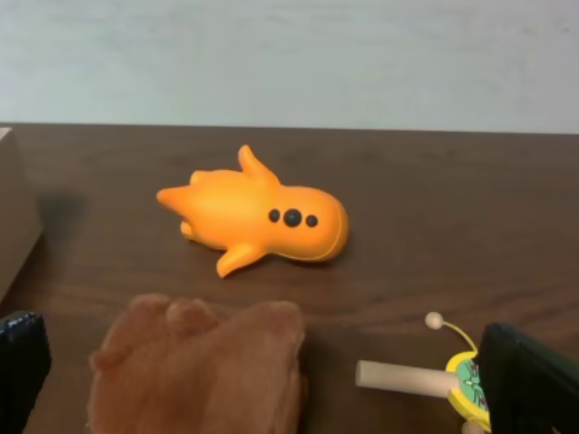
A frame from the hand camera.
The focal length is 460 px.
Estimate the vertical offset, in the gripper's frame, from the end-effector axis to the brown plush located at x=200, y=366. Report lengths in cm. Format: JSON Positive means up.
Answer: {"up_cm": -9.0}
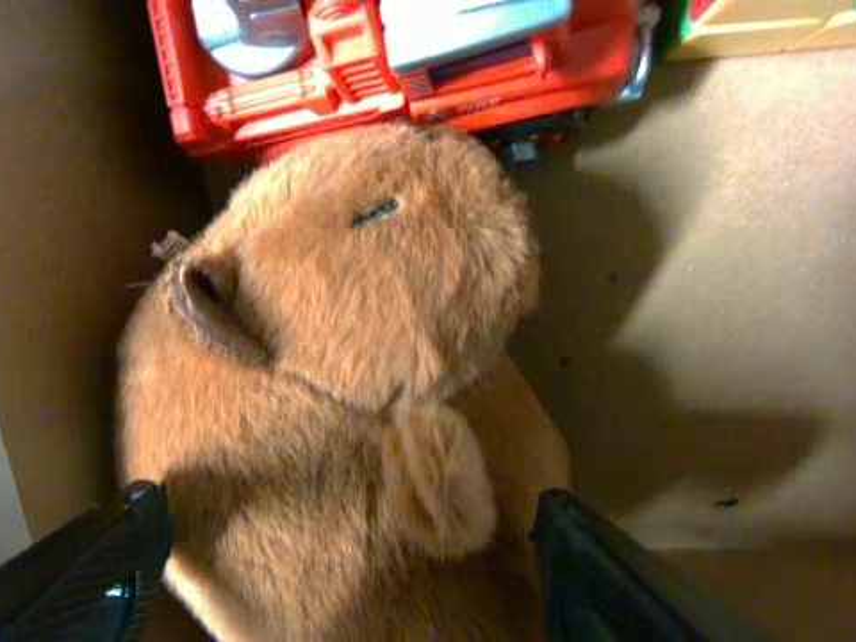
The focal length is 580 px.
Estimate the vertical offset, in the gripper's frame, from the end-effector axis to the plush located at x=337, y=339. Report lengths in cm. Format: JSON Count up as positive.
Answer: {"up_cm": 3.1}
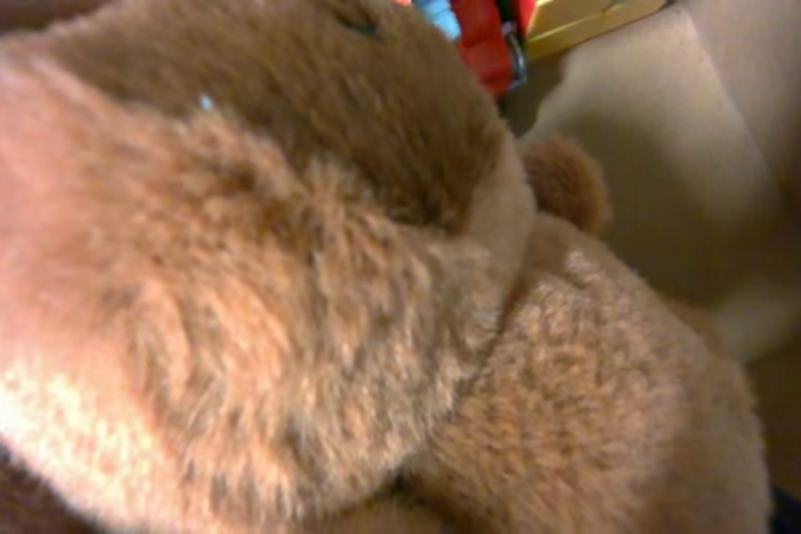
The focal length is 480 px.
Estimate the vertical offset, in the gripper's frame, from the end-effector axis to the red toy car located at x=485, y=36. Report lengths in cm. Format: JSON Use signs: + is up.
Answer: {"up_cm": 7.3}
